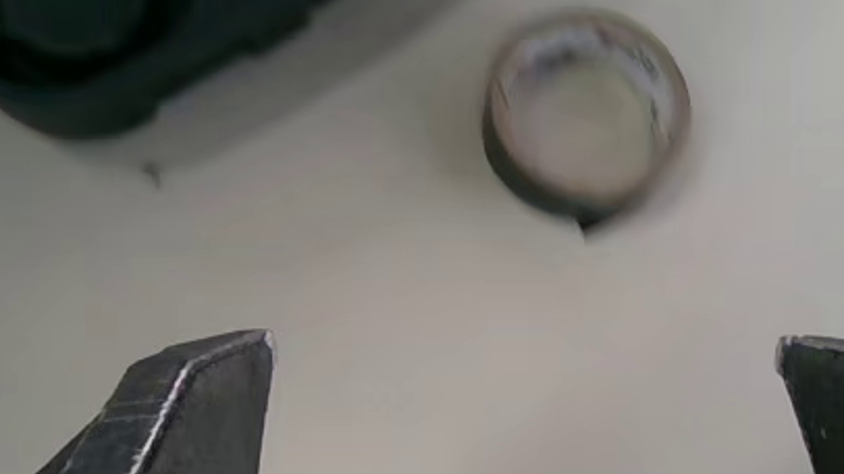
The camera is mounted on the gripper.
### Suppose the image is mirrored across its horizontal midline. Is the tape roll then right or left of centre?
right

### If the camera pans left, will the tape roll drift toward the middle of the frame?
no

